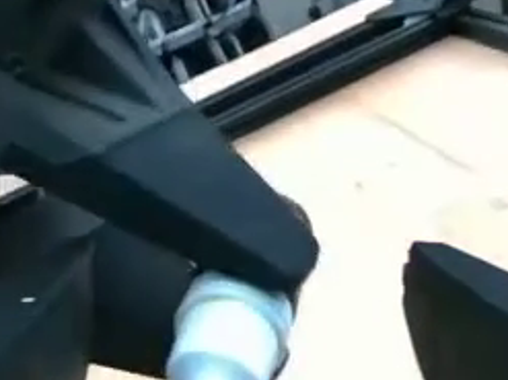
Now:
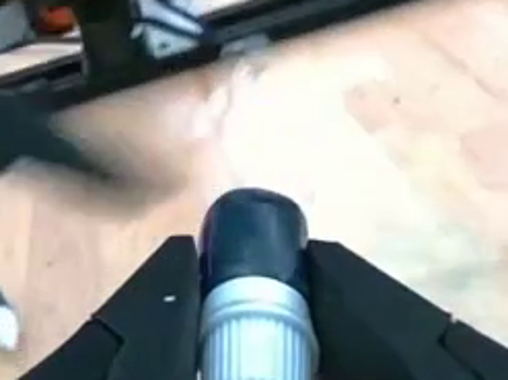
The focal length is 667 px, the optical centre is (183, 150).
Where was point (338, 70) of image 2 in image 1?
[296, 161]
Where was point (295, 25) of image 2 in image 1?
[251, 119]
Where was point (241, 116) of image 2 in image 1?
hidden
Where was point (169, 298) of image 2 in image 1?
on the gripper
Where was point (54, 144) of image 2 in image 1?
moved
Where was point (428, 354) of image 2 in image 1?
on the gripper
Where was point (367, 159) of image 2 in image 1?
[339, 253]
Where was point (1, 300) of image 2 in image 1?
out of view
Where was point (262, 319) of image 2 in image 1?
moved
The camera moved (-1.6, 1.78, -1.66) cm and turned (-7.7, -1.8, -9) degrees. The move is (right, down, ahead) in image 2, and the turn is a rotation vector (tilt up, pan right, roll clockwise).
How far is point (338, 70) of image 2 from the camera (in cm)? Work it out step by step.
Match in image 1: (296, 161)
Lens distortion: small
With the camera's turn undone = (296, 161) rotated by (7.7, 1.8, 9) degrees = (322, 91)
Shift in y = 91 − 70 = 21 px
Pixels from centre = 91 − 150 = -59 px
Depth = (focal length × move down − pixels from centre × move ahead) ÷ shift = (667 × 1.78 − (-59) × (-1.66)) ÷ 21 = (1187.26 − 97.94) ÷ 21 = 1089.32 ÷ 21 = 51.9 cm
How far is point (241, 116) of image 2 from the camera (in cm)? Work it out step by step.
Match in image 1: hidden, so can't triangulate
Estimated depth ≈ 50.8 cm
